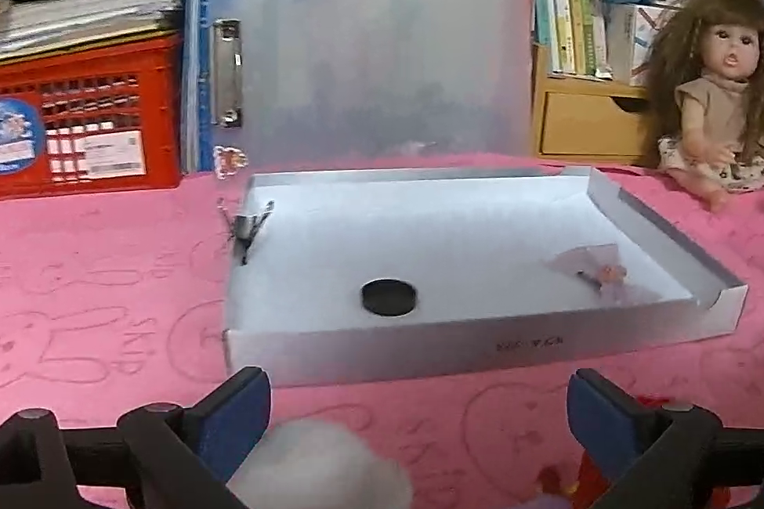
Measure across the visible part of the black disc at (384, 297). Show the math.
Real size ≈ 3.5 cm
Edges: (360, 297), (418, 297)
Size in pixels = 418 - 360 = 58 px
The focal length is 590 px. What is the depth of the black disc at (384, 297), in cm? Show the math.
Distance from the camera = focal length × real size / size in pixels = 590 × 3.5 / 58 = 35.6 cm
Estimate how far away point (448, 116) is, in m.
0.594
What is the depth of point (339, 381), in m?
0.286
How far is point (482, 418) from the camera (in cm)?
26.9
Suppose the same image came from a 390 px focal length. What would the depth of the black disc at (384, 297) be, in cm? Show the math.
Distance from the camera = focal length × real size / size in pixels = 390 × 3.5 / 58 = 23.5 cm
